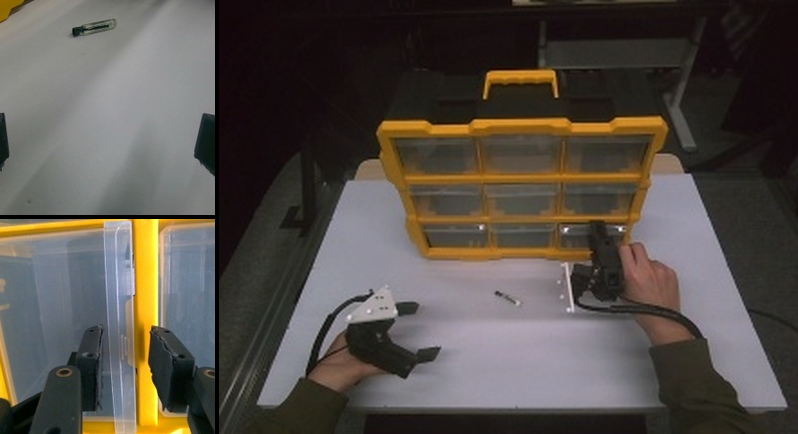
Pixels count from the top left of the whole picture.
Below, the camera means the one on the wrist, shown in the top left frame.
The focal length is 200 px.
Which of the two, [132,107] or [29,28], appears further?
[29,28]

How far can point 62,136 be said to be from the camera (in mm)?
135

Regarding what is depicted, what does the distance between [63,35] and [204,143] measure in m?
0.168

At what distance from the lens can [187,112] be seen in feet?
0.563

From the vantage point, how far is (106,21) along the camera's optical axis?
213mm

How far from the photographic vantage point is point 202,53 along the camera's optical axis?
0.741 feet

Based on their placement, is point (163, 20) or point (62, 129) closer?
point (62, 129)

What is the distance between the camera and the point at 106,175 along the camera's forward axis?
126mm

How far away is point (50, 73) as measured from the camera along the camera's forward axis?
0.166m

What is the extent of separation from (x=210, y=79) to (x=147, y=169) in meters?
0.122

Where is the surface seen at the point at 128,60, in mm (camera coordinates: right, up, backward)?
(20, 46, -196)

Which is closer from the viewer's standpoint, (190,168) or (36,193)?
(36,193)

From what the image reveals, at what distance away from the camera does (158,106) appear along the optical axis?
0.169 meters

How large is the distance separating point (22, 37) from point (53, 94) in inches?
3.15

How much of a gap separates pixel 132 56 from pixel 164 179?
12.1cm

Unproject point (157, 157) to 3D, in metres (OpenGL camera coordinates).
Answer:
(0.034, -0.035, -0.141)

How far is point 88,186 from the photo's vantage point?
0.392 ft
